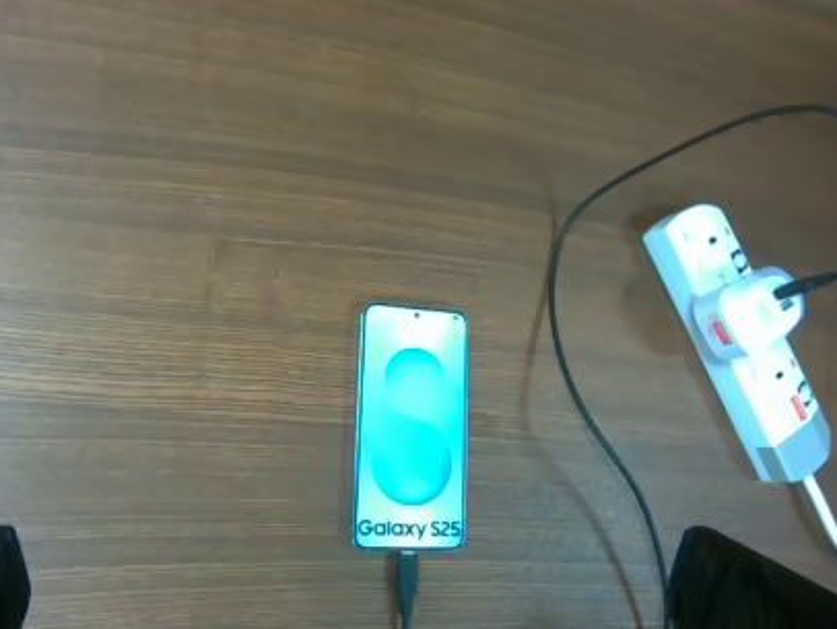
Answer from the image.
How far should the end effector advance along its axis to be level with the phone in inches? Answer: About 10.7 in
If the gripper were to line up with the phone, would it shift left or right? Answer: Right
